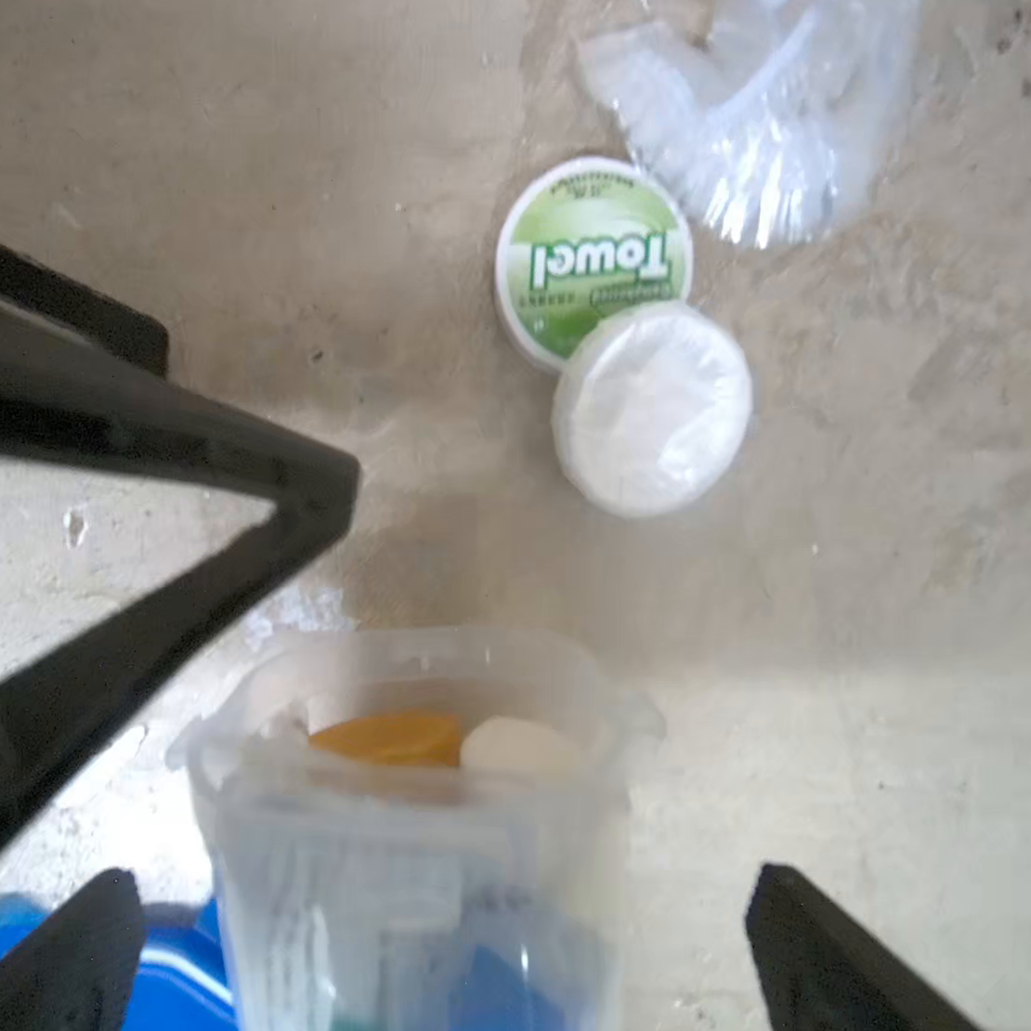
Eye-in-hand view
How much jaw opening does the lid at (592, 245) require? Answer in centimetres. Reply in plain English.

My estimate is 4.6 centimeters.

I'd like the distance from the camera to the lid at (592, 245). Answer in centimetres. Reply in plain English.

Somewhere near 14.7 centimeters.

